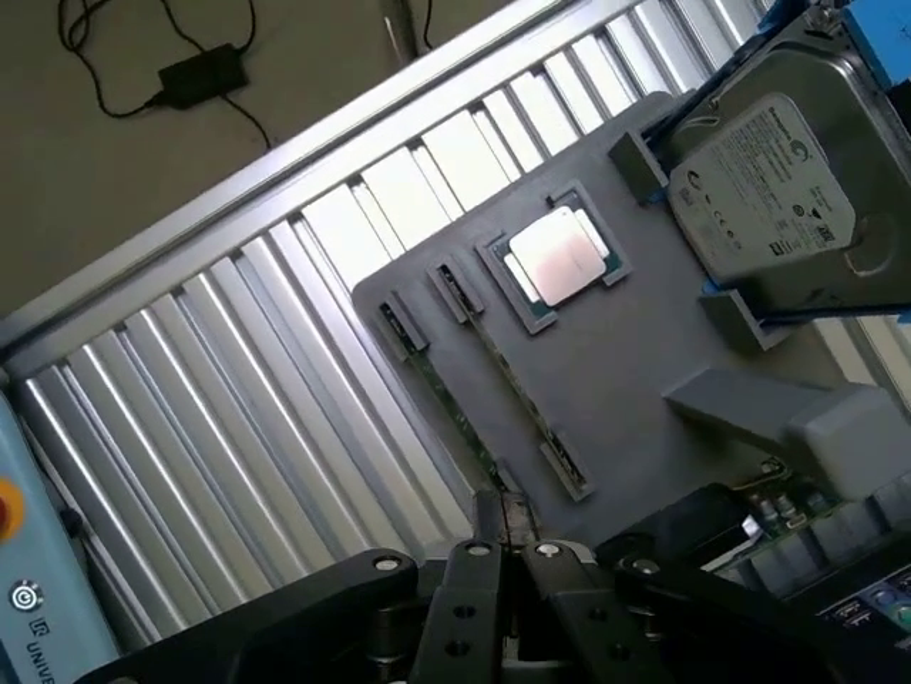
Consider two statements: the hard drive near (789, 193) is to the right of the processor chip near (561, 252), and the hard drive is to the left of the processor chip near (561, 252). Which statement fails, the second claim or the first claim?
the second claim

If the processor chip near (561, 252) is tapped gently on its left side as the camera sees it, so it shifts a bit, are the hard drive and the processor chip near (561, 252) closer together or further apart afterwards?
closer together

